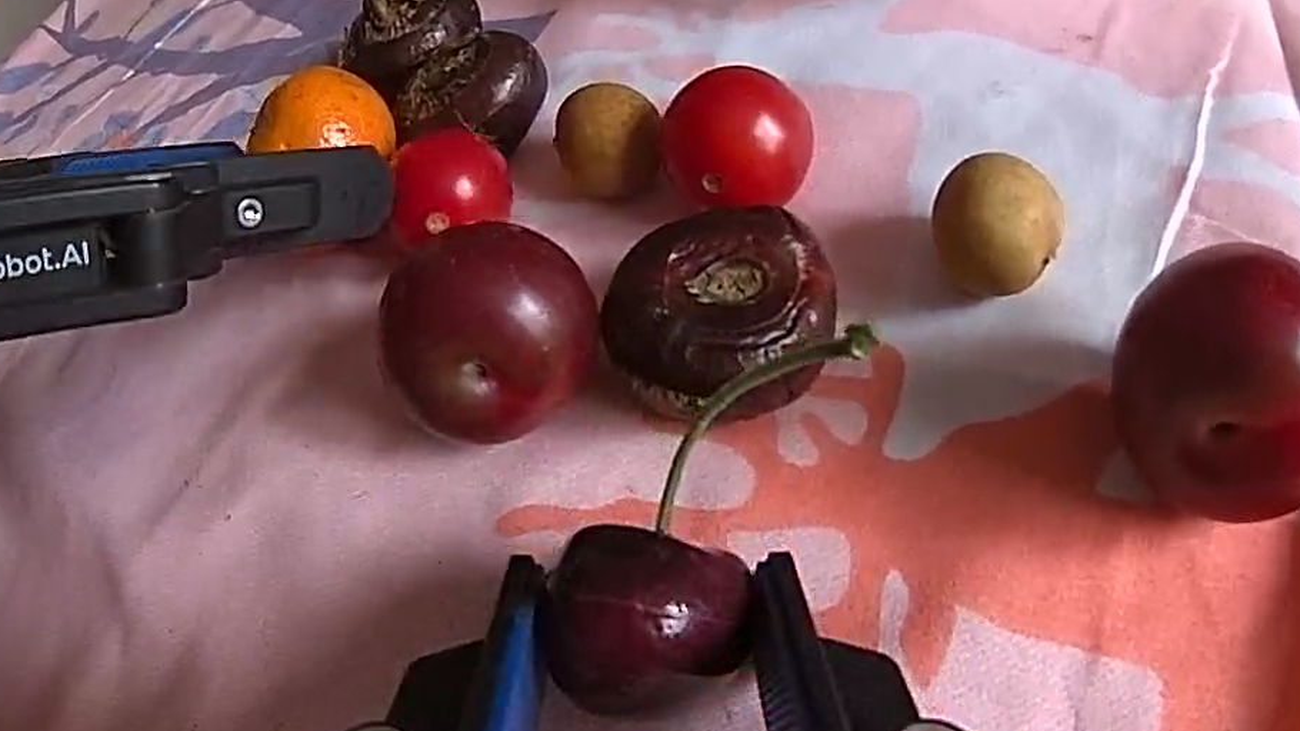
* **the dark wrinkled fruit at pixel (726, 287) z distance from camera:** 15 cm
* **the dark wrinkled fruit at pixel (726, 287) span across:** 4 cm
